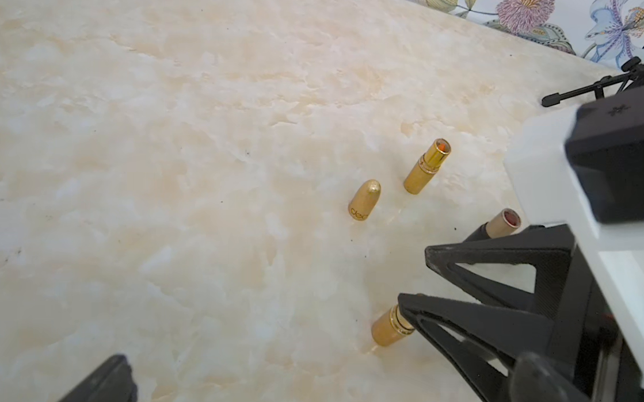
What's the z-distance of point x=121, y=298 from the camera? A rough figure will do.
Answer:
~0.25 m.
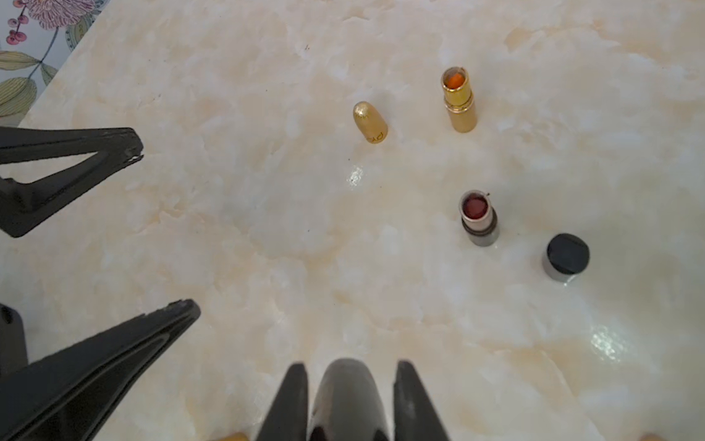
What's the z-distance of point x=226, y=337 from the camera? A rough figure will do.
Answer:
~0.33 m.
